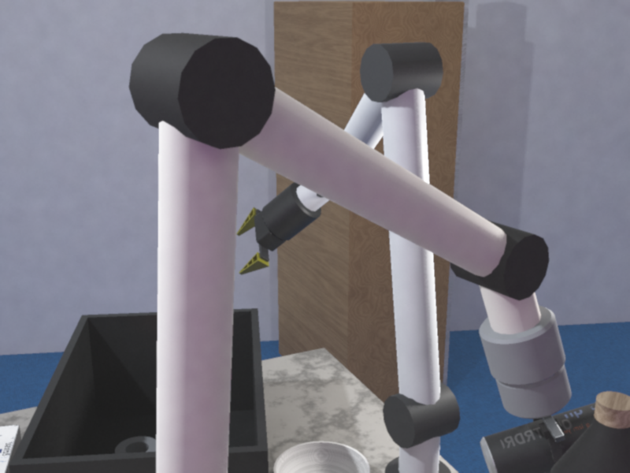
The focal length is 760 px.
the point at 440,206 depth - 24 inches
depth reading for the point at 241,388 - 46 inches
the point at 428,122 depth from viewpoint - 101 inches
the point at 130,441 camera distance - 42 inches
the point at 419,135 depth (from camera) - 34 inches
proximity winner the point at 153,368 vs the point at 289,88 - the point at 153,368
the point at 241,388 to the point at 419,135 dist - 20 inches
